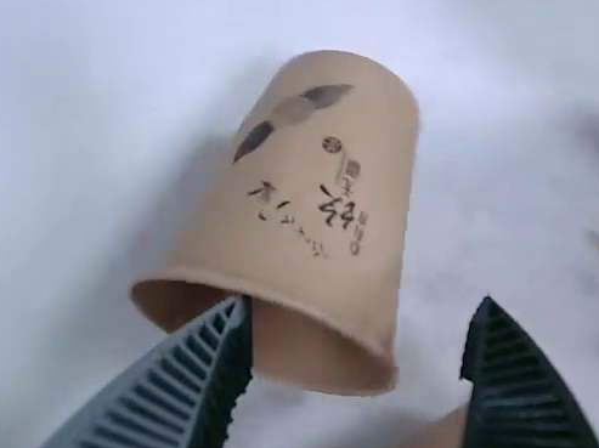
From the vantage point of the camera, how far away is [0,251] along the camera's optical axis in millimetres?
198

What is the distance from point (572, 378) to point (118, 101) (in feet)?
0.630

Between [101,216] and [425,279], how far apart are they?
12.0cm

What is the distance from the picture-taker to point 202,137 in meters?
0.211

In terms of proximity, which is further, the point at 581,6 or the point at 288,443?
the point at 581,6

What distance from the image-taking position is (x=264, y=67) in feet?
0.724

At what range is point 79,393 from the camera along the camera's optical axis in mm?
182

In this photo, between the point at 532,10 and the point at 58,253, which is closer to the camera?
the point at 58,253

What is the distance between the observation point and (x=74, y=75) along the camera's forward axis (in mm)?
221

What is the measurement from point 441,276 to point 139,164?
0.119 meters

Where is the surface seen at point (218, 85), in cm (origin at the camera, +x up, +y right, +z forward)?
(5.6, -3.3, 21.8)

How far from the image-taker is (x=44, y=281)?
194 mm

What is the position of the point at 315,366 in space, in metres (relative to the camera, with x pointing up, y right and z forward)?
(-0.040, 0.004, 0.157)

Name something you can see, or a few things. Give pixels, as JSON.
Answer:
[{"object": "toppled cup", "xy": [308, 200]}]

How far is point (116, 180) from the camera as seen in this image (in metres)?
0.206

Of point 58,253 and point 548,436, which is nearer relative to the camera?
point 548,436

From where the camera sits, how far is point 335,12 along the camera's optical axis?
8.99 inches

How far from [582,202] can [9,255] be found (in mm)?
208
